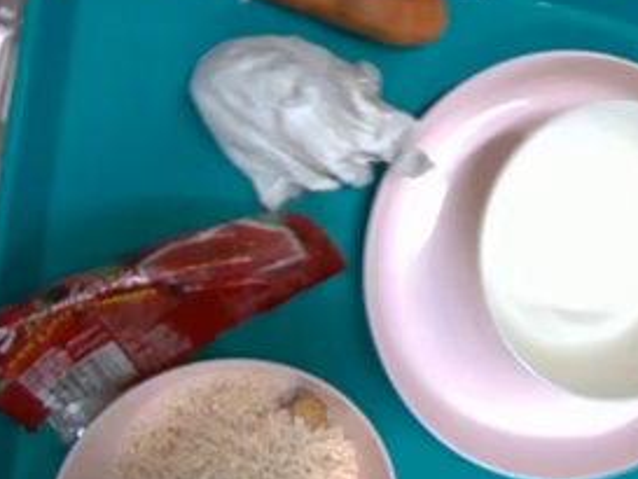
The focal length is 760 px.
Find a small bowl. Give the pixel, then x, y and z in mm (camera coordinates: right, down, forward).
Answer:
(618, 255), at (135, 7, 326)

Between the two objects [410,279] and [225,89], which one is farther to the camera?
[410,279]

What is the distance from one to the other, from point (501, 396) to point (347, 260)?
0.296 feet

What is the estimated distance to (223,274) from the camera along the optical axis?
291mm

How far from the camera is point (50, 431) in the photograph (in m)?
0.314

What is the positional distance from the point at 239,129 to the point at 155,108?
4.3 cm

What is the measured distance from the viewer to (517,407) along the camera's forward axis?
32.6cm

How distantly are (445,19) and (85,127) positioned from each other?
0.474 ft

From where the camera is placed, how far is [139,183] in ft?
1.042

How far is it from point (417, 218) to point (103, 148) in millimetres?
123

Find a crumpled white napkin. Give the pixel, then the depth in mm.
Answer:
[302,108], 280 mm

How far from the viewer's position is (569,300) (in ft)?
1.068

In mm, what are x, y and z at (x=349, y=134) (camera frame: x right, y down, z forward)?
(12, -38, 282)

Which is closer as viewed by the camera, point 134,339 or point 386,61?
point 134,339

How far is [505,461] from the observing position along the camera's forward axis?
314 millimetres

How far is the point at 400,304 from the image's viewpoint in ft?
1.025

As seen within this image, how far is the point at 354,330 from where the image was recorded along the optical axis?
0.325m

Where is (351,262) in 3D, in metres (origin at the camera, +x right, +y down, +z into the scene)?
(0.015, 0.010, 0.324)
